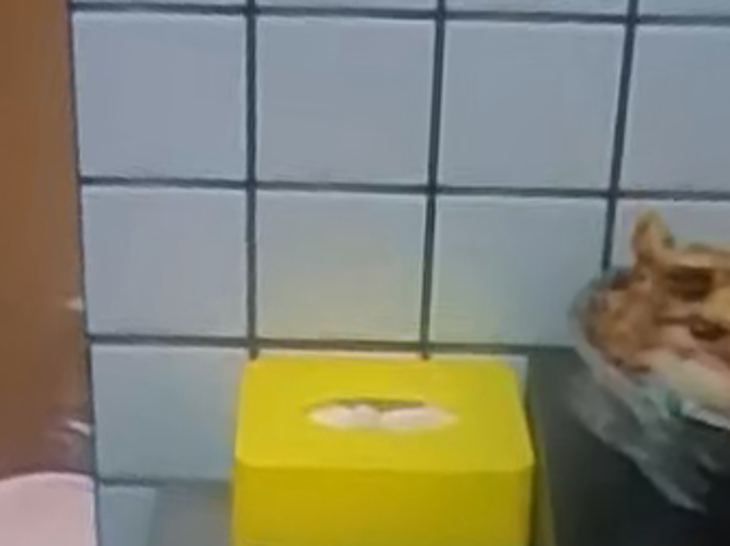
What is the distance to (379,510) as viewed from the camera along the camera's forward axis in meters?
0.876

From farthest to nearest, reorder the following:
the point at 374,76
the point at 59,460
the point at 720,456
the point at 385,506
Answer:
the point at 59,460
the point at 374,76
the point at 385,506
the point at 720,456

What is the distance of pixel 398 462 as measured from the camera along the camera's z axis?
87.0 cm

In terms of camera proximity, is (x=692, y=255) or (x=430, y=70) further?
(x=430, y=70)

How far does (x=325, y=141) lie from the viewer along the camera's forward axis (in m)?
1.041

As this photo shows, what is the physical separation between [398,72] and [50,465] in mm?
1769

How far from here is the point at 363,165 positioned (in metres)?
1.054

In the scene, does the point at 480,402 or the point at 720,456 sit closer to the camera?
the point at 720,456

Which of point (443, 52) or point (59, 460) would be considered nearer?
point (443, 52)

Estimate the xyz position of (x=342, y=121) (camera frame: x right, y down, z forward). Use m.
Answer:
(-0.014, -0.095, 1.018)

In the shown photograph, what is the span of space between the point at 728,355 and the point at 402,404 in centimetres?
21.7

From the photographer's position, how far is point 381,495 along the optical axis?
0.871 metres

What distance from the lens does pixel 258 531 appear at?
0.897m

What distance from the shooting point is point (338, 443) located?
0.912 metres

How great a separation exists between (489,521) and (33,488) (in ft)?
5.788

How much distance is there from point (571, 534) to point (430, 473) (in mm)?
81

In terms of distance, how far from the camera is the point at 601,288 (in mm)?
875

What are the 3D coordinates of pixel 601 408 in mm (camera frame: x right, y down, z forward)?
(121, 70, 835)

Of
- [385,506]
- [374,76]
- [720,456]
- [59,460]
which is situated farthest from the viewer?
[59,460]

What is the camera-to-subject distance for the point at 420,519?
0.876 m

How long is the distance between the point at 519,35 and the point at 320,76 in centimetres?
13.2

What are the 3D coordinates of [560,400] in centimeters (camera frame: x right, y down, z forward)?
(10.2, 6.7, 85.0)

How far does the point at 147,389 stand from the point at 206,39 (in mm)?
230
